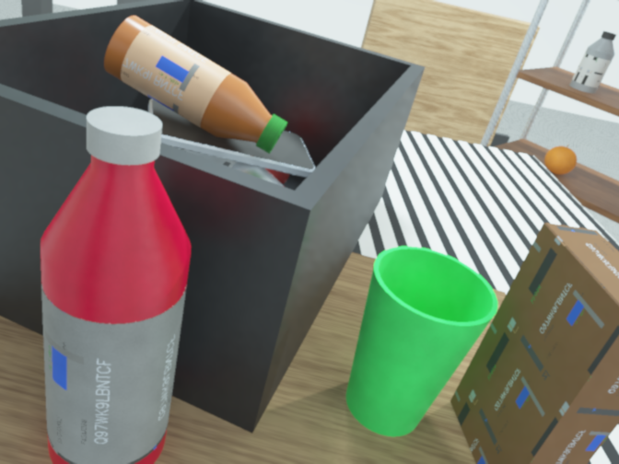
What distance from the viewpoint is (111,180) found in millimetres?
224

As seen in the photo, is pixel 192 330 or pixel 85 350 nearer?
pixel 85 350

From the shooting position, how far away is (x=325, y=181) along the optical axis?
29.8 cm

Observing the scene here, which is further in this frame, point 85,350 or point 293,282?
point 293,282

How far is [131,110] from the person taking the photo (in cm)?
23.5

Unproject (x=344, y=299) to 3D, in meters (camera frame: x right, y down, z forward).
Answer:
(0.031, 0.062, 0.498)

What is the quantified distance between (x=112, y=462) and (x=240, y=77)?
1.604 ft

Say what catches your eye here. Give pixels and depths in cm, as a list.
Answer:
- box [565,353]: 30.4 cm
- bottle [113,299]: 23.2 cm
- cup [411,339]: 32.2 cm

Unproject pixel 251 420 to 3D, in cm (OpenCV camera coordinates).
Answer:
(-3.7, 12.0, 34.8)

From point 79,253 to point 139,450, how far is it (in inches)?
5.19

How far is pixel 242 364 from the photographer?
0.329 meters

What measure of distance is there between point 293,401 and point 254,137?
0.207 metres

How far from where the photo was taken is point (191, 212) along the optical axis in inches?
11.47

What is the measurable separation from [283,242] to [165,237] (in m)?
0.064

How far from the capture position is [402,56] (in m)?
1.951

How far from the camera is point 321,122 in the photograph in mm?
658

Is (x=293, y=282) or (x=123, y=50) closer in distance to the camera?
(x=293, y=282)

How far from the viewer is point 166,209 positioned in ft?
0.799
